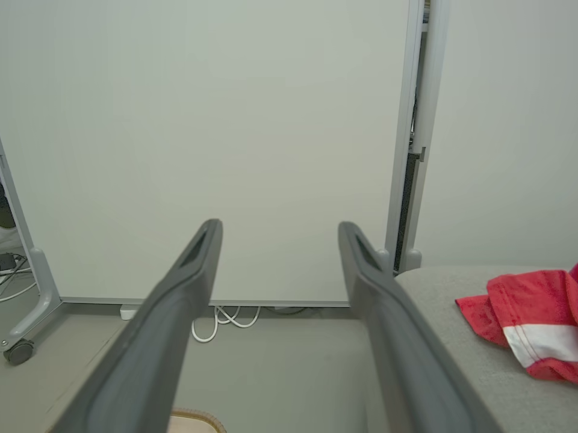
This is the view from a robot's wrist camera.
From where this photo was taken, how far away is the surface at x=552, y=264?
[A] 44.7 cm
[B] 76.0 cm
B

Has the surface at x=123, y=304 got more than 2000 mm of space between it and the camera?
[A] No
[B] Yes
A

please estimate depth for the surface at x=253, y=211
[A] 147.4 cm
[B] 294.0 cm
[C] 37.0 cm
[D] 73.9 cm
D

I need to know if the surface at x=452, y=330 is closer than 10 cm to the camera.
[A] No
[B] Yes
A

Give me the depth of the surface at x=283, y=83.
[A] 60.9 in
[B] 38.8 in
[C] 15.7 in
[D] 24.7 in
D

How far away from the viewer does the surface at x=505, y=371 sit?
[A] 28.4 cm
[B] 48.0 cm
A

